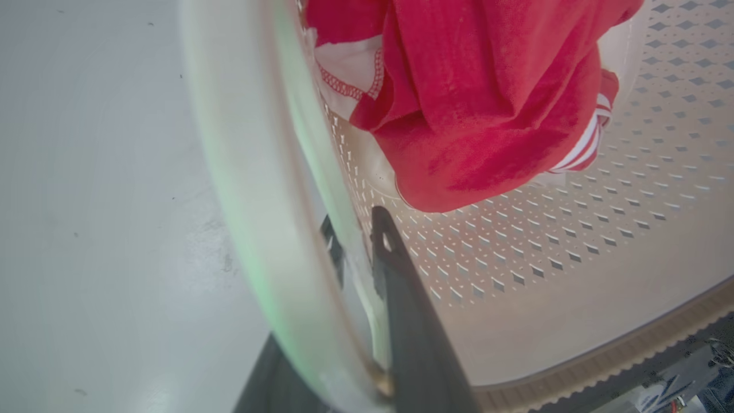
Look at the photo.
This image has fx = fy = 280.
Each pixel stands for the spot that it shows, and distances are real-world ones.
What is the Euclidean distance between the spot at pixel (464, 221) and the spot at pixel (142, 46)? Approx. 9.7in.
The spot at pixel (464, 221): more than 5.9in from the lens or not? Yep.
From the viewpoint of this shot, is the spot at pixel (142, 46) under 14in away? Yep.
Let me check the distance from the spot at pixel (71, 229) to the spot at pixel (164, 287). Approx. 3.3in.
